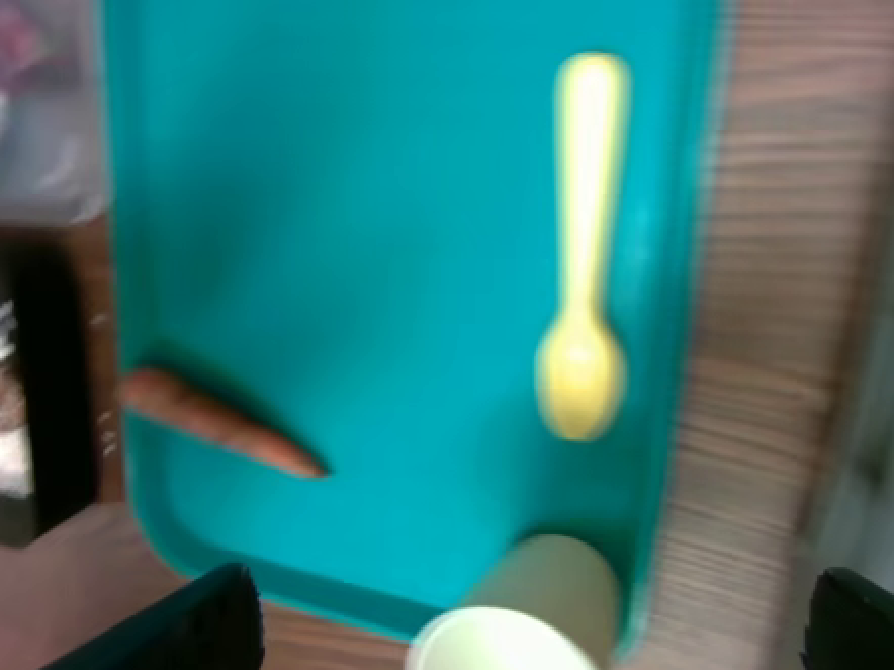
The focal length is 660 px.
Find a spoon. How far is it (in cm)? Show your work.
Location: (581, 357)
Endpoints: (579, 440), (585, 53)
Size in pixels = √((585 - 579)² + (440 - 53)²) = 387 px
True size ≈ 16.0 cm
Distance from the camera = focal length × true size / size in pixels = 660 × 16.0 / 387 = 27.3 cm
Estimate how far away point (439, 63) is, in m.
0.288
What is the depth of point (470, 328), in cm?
30.9
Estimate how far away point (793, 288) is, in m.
0.264
